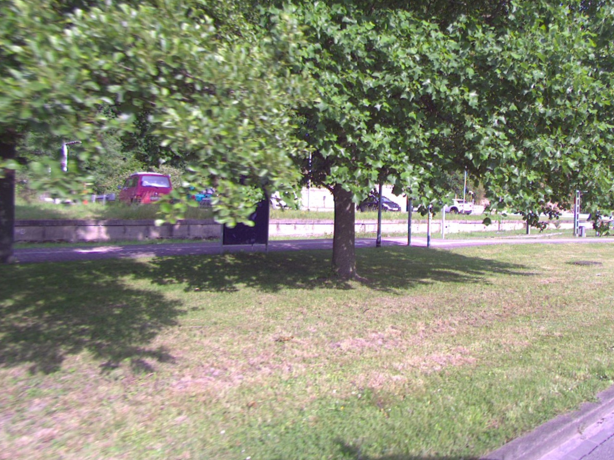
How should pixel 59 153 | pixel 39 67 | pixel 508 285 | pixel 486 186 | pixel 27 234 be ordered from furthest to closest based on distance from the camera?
1. pixel 27 234
2. pixel 508 285
3. pixel 486 186
4. pixel 59 153
5. pixel 39 67

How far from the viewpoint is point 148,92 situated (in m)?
3.10

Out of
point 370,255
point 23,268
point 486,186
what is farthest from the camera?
point 370,255

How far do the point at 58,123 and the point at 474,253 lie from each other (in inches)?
573

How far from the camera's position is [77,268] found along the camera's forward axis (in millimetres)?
10657

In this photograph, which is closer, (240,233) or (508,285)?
(508,285)

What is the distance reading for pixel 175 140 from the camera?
253 centimetres

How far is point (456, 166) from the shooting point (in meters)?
9.01

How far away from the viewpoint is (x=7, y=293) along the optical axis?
867cm

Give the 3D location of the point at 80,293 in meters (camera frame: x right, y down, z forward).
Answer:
(-3.85, 1.05, 8.83)

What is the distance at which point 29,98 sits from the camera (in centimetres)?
234

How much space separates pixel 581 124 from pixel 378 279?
15.4 ft

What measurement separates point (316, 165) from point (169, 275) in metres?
5.72

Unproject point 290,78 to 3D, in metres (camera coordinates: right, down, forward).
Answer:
(-0.11, -1.02, 3.40)

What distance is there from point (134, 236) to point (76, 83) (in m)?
21.0

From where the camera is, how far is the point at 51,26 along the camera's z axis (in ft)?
8.38

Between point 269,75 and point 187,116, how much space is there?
87cm

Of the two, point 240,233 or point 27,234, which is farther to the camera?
point 27,234

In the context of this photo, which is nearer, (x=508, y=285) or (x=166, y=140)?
(x=166, y=140)

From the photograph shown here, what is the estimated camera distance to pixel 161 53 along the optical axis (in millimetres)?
2606

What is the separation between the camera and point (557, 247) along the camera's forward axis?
1745cm

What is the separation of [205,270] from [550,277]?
7.60 m

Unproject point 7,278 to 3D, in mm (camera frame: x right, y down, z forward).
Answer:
(-5439, 833, 9519)
